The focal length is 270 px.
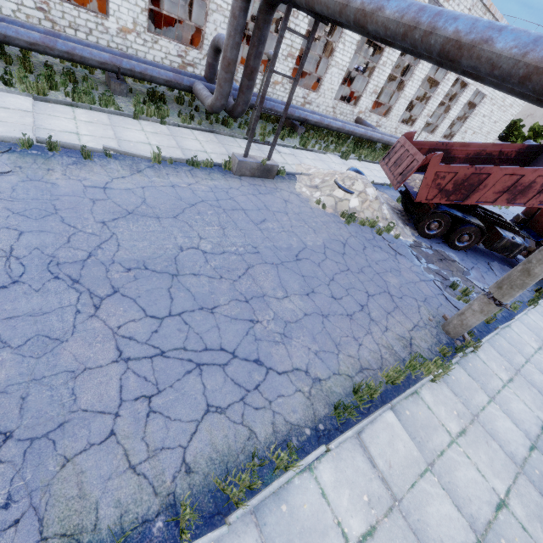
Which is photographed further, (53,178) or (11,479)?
(53,178)

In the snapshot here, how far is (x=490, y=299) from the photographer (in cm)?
654

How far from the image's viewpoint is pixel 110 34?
12953 mm

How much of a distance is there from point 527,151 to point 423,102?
784 inches

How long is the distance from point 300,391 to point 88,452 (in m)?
3.07

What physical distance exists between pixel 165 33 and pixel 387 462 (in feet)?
101

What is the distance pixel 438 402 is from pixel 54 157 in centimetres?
1065

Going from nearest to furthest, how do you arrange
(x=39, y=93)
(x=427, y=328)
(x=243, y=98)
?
(x=427, y=328) → (x=39, y=93) → (x=243, y=98)

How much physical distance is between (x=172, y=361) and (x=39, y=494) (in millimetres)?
1932

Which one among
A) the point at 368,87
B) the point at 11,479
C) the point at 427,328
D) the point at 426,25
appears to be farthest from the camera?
the point at 368,87

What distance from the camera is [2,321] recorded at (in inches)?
152

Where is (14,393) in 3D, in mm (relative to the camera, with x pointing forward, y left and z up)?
(3355, 3172, -1505)

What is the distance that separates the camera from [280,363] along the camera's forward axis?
4.97 meters

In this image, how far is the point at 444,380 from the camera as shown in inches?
243

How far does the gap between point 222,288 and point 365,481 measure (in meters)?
4.08

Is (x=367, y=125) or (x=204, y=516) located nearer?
(x=204, y=516)

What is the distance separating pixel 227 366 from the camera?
4.57 m

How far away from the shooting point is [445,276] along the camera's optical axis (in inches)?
390

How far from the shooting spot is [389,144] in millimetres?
21359

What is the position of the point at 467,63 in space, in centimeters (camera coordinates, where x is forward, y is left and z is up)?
(411, -297, 315)

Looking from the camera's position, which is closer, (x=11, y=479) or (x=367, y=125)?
(x=11, y=479)

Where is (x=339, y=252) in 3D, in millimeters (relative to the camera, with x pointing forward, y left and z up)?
(8555, -2152, 602)

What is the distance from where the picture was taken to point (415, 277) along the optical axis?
9.12 meters
